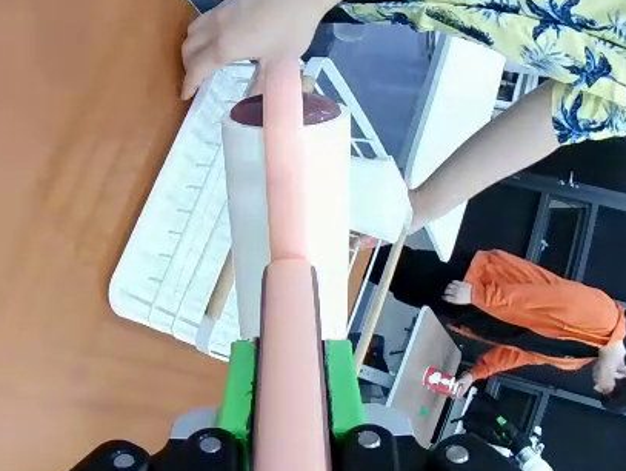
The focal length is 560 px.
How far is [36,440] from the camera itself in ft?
1.541

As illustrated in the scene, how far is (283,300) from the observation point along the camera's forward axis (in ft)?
0.503

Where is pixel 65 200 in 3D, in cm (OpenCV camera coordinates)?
(-21.6, -3.0, 45.3)

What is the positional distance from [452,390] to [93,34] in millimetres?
2206

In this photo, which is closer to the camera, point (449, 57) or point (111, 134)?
point (111, 134)

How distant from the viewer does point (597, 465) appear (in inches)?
160.19

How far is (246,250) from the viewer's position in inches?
7.63

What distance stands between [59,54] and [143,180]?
6.43 inches

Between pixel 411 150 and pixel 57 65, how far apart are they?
0.841m

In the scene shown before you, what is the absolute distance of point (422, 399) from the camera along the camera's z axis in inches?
89.10

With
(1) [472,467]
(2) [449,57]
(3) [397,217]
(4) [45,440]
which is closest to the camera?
(1) [472,467]

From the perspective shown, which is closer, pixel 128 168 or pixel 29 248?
pixel 29 248

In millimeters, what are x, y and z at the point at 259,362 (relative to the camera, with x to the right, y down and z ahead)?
(-14, 33, 140)

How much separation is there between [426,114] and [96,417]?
0.896m

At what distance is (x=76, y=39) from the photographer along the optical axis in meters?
0.419

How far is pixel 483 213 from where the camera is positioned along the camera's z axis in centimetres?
523.0

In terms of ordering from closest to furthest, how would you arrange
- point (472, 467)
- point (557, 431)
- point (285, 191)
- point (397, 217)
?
point (472, 467)
point (285, 191)
point (397, 217)
point (557, 431)

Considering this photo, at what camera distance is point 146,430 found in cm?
62.1

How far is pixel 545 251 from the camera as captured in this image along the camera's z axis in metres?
4.856

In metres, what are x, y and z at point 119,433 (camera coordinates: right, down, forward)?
(-0.217, 0.225, 0.578)

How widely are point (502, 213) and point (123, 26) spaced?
5.088 meters

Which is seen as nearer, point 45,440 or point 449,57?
point 45,440

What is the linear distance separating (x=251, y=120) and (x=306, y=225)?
0.040 m
